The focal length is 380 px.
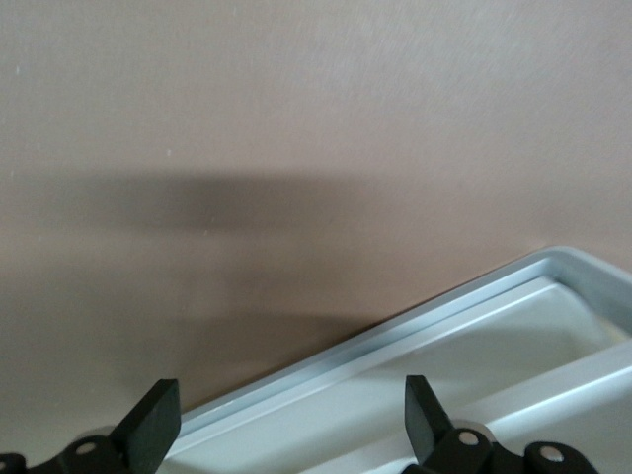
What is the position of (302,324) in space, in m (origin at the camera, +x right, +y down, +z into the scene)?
(-0.010, 0.049, 0.226)

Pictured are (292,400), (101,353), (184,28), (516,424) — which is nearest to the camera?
(516,424)

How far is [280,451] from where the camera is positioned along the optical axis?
0.23 m

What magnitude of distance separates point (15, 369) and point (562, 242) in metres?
0.34

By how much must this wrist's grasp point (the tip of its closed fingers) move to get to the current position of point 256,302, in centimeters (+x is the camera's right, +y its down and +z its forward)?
(-2.6, -2.6, 6.0)

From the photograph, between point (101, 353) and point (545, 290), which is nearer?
point (545, 290)

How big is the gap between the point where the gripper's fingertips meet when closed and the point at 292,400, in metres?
0.06

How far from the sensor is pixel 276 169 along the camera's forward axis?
0.20m

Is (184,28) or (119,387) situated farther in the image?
(119,387)

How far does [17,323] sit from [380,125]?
9.65 inches

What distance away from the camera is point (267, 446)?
224 mm

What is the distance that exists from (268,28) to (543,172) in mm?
155

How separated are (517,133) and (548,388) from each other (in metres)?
0.12

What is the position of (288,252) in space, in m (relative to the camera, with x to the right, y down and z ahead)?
(-0.017, 0.006, 0.214)

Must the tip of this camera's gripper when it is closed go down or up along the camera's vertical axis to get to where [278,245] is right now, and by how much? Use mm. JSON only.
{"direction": "up", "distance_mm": 60}

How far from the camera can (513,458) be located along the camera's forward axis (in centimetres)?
10.3

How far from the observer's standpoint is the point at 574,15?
0.567 feet

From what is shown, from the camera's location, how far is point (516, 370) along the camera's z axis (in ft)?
0.67

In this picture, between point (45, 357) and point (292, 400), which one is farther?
point (45, 357)

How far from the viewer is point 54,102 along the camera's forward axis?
0.627 feet

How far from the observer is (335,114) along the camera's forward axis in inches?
7.48

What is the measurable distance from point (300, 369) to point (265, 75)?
156 mm

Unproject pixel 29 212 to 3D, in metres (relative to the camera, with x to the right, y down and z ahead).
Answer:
(-0.160, -0.016, 0.210)

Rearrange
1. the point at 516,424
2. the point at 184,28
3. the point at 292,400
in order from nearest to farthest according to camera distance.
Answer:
the point at 516,424 → the point at 184,28 → the point at 292,400

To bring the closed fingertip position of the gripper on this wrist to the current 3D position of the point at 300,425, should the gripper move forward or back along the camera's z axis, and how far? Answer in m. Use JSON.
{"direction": "forward", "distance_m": 0.055}
